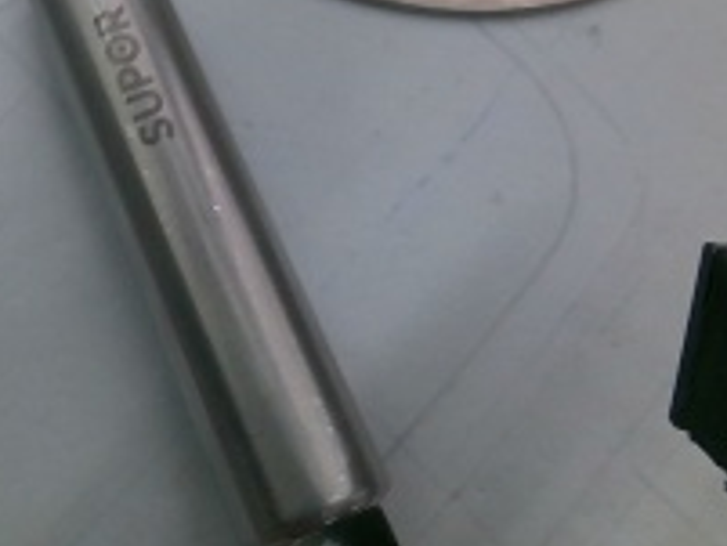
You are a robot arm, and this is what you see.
<question>Let me know the depth of the handle at <204, 236>. Answer in cm. Reply in plain English.</question>
<answer>The handle at <204, 236> sits about 11.3 centimeters away.</answer>
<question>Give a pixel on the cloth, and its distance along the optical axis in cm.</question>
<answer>I'd need a view that shows the cloth, and this one doesn't.</answer>
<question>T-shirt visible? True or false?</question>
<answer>False</answer>
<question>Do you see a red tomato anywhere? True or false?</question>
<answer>False</answer>
